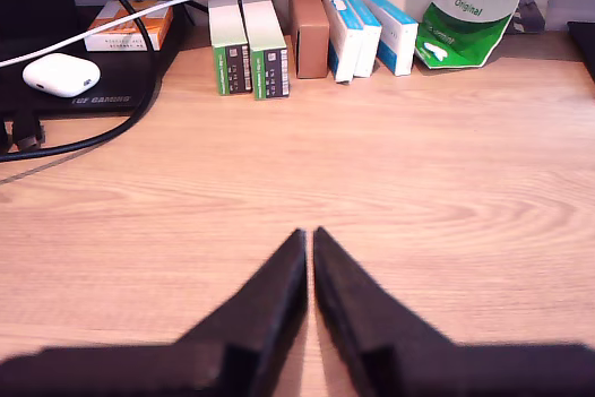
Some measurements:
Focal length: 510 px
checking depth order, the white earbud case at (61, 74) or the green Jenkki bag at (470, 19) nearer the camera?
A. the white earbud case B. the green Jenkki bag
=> A
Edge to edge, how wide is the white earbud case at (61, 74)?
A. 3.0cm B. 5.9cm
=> B
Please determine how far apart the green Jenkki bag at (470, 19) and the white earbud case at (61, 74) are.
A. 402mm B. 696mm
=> A
